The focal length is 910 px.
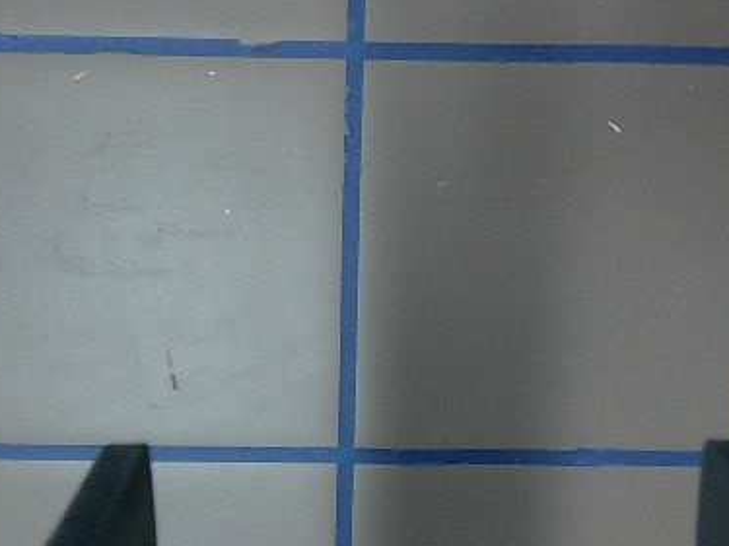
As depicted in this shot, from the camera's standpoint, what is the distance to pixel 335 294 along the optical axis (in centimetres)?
52.9

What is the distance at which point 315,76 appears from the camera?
0.504m

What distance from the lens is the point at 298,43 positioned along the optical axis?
0.500 meters

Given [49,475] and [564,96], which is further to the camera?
[49,475]

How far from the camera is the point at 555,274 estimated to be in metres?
0.529

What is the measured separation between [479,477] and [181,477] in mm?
178

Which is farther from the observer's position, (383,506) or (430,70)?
(383,506)

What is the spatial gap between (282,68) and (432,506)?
0.898ft

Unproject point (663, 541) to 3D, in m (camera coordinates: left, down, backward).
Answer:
(-0.183, 0.164, -0.563)

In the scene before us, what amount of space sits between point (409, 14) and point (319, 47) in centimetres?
5.3

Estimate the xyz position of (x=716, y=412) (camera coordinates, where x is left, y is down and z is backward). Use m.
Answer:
(-0.210, 0.083, -0.547)

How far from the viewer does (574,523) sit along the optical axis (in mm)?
559

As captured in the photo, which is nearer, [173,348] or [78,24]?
[78,24]

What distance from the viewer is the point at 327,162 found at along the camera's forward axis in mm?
513

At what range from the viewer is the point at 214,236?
521mm

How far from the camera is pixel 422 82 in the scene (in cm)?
50.6

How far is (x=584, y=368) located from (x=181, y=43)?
0.298 m

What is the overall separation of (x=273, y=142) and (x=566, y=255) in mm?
181

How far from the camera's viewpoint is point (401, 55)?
50.3 cm

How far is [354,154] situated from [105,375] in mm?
196

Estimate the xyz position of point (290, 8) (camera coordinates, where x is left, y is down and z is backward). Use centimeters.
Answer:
(4.1, -14.6, -49.7)
